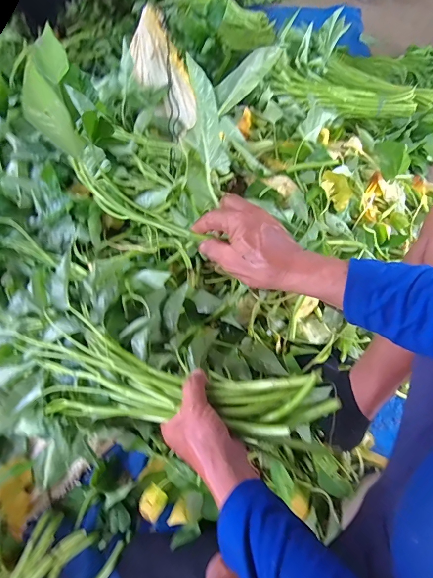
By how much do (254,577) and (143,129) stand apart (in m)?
0.936

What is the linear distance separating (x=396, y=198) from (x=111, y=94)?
775 mm

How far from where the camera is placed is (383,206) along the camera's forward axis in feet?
2.843

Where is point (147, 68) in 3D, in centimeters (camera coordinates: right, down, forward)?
(-18.6, -59.1, 95.2)

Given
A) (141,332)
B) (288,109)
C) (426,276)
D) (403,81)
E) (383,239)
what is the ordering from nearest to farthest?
(426,276), (141,332), (383,239), (288,109), (403,81)

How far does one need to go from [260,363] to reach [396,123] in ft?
2.895

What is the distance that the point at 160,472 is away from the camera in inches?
25.80

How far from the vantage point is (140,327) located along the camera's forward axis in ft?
1.826

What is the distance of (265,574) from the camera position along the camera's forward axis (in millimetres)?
317

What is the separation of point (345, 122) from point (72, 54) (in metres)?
1.038

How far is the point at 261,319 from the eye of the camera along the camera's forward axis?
76.3 centimetres

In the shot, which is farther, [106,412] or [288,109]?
[288,109]

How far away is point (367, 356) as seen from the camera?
60.8 cm

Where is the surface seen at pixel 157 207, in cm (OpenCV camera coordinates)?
(-12.7, -17.5, 76.4)

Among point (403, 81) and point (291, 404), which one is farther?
point (403, 81)

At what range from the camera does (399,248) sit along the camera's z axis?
835 mm

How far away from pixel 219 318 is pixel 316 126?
0.558m

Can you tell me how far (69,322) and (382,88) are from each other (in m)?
1.179

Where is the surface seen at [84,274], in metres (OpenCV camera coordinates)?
(-0.276, -0.031, 0.745)

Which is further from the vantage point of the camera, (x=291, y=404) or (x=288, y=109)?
(x=288, y=109)

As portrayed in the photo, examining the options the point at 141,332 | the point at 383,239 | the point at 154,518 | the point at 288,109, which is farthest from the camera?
the point at 288,109

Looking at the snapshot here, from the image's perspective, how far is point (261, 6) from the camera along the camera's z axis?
1551 mm

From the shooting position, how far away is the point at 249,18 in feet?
4.675
